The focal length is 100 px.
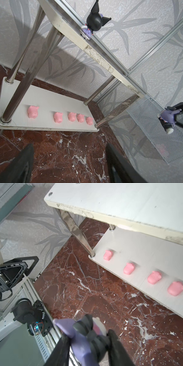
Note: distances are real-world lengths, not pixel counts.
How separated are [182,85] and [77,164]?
786 millimetres

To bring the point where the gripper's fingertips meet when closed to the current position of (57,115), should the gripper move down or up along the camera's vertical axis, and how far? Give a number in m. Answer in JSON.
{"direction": "down", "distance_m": 0.038}

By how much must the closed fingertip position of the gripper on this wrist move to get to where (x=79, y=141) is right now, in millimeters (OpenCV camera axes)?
(-46, 185, 427)

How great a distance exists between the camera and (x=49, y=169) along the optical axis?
322 mm

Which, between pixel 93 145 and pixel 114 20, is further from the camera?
pixel 114 20

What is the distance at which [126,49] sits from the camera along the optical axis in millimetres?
830

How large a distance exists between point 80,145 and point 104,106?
605mm

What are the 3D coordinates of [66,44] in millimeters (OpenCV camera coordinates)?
(-151, -256, 585)

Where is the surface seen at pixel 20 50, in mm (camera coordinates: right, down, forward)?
(-374, -201, 476)

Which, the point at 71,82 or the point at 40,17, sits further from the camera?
the point at 71,82

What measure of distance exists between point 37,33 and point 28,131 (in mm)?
437

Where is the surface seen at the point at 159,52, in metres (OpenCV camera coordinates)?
(0.508, -0.281, 0.913)

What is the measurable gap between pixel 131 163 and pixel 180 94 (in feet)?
1.790

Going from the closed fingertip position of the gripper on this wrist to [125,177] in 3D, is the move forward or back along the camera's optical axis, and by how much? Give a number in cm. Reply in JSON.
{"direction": "back", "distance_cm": 2.6}

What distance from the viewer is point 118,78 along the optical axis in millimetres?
327

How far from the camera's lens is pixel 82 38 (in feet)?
0.592

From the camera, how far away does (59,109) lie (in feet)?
1.494

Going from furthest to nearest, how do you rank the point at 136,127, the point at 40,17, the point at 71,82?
the point at 136,127, the point at 71,82, the point at 40,17

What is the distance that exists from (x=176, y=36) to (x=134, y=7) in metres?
0.442

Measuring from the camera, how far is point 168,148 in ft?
2.298

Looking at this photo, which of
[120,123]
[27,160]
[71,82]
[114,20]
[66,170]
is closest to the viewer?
[27,160]

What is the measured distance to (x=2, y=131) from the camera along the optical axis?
266 mm

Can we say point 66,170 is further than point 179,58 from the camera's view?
No

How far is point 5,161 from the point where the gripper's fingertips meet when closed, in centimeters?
29.5

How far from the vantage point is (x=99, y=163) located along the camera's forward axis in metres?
0.534

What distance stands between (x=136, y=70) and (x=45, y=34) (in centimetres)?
78.7

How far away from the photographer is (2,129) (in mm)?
240
